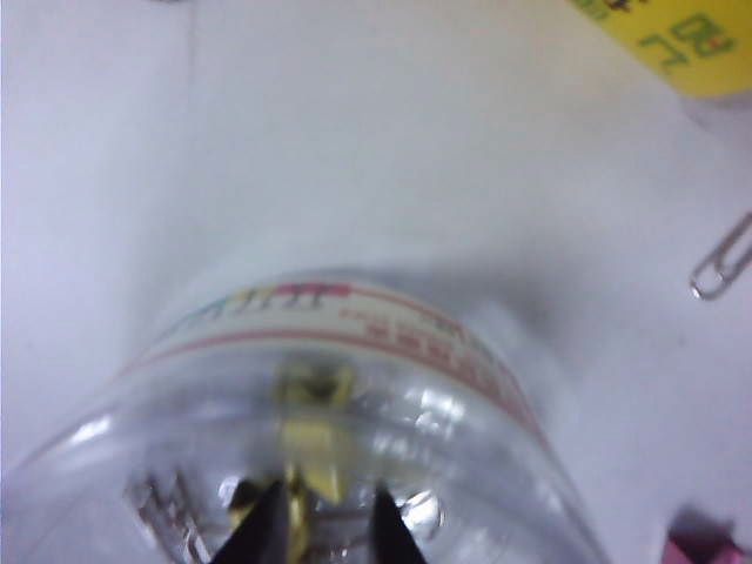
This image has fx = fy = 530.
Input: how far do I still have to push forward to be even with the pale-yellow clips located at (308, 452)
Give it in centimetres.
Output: 2.0 centimetres
